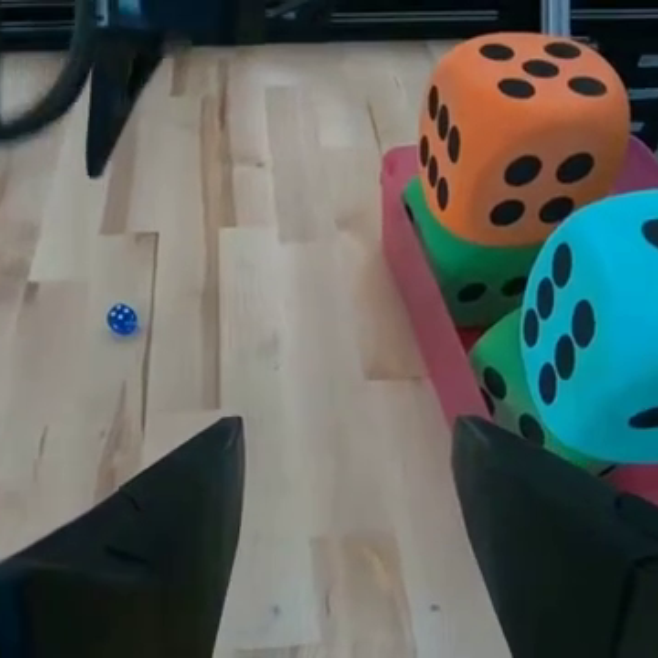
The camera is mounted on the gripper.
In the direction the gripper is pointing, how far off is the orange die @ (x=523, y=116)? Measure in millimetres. 176
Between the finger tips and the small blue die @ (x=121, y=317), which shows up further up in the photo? the small blue die @ (x=121, y=317)
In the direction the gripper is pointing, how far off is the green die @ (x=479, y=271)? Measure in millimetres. 231
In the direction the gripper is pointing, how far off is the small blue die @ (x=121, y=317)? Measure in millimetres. 255
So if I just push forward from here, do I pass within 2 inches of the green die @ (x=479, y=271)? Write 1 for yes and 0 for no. 0
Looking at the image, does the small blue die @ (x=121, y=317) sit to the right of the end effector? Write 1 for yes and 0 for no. 0
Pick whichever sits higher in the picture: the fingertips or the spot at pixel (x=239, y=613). the fingertips
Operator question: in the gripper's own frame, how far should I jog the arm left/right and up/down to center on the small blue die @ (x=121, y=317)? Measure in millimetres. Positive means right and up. (-122, -61)
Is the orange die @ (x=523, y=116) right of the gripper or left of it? right
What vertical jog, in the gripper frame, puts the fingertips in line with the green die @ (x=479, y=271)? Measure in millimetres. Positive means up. -26
